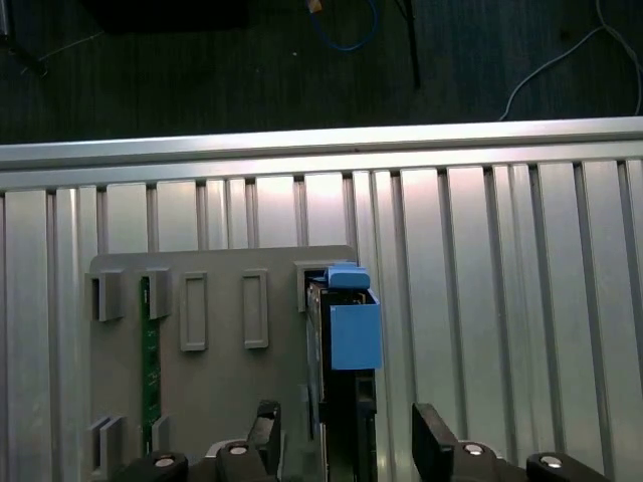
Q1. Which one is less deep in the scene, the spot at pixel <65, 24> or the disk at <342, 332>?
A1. the disk at <342, 332>

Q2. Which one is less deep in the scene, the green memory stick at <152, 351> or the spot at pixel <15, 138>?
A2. the green memory stick at <152, 351>

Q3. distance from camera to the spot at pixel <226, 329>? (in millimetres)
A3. 305 millimetres

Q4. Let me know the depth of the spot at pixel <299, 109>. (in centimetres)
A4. 113.9 centimetres

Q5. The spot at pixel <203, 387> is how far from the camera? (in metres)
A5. 0.303 metres

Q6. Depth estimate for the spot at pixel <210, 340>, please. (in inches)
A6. 12.0 inches

